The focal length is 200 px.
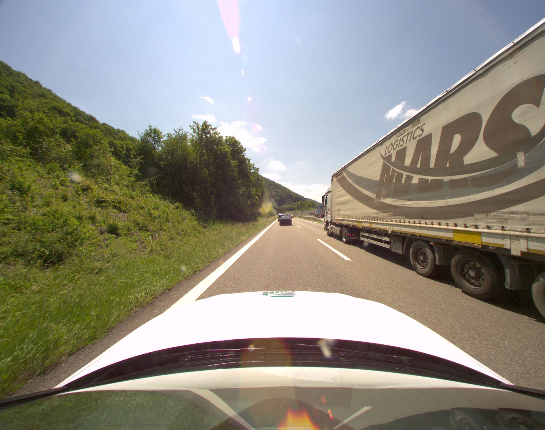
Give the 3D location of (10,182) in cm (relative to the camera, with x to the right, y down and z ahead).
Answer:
(-1279, -148, 981)

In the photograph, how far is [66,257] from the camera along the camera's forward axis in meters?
5.92

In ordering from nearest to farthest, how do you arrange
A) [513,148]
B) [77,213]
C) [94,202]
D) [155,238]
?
1. [513,148]
2. [77,213]
3. [155,238]
4. [94,202]

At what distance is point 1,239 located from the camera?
5.45 m

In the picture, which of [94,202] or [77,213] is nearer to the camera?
[77,213]

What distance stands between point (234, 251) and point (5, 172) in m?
11.2

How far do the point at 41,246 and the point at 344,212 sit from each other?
36.7 ft

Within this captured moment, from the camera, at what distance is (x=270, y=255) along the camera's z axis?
25.3ft

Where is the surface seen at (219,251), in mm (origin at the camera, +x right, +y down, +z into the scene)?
(-2224, 1472, 7982)

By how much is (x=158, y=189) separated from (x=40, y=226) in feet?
82.2

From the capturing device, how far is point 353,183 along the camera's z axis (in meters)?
9.29

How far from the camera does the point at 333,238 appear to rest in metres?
12.9

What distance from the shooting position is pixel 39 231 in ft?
21.1

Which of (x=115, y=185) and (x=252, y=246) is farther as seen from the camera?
(x=115, y=185)

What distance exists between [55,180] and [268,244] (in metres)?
13.3

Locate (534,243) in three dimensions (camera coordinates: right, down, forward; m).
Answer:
(3.46, 0.39, 2.73)

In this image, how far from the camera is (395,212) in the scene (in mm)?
5973

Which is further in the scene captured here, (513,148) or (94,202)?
(94,202)

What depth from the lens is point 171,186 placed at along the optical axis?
3078 cm

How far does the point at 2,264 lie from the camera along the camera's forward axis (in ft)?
15.9

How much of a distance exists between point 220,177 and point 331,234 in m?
17.2

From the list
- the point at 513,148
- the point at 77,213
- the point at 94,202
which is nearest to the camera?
the point at 513,148

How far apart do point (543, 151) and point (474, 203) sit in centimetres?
111
